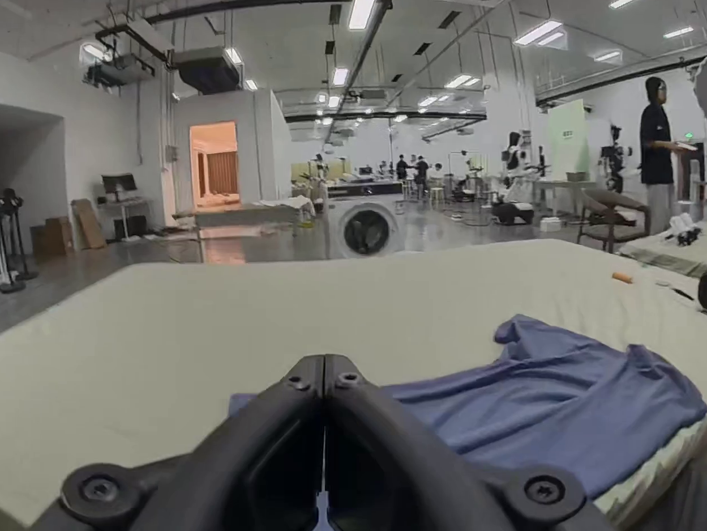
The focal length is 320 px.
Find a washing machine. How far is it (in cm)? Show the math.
Position in the image: (367, 222)
Opposite edges: (326, 222), (405, 216)
Span in pixels = √((405 − 326)² + (222 − 216)²) = 79 px
Physical span ≈ 61.0 cm
Depth = focal length × physical span / span in pixels = 320 × 61.0 / 79 = 247.1 cm
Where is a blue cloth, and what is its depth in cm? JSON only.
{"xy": [514, 421], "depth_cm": 33.0}
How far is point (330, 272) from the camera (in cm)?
113.1
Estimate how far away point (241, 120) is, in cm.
710.9
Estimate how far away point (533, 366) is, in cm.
43.0
